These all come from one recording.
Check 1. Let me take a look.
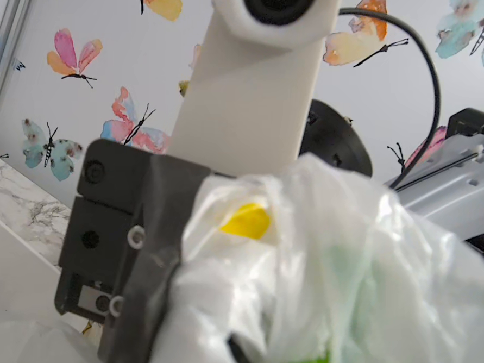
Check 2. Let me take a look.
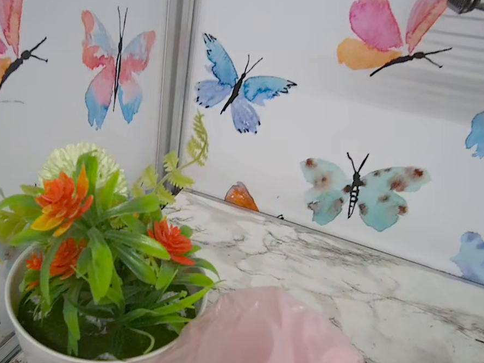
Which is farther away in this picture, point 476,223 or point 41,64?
Farther: point 476,223
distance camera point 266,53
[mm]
Close to 524 mm.
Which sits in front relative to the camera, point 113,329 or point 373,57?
Point 113,329 is in front.
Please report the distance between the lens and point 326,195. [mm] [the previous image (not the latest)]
It's roughly 77 mm from the lens.
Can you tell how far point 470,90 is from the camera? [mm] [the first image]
Close to 724 mm.
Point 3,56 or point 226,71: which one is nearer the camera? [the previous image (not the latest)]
Going with point 226,71.
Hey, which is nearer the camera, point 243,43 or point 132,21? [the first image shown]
Looks like point 243,43.
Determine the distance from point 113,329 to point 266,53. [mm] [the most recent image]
About 422 mm, straight-line.
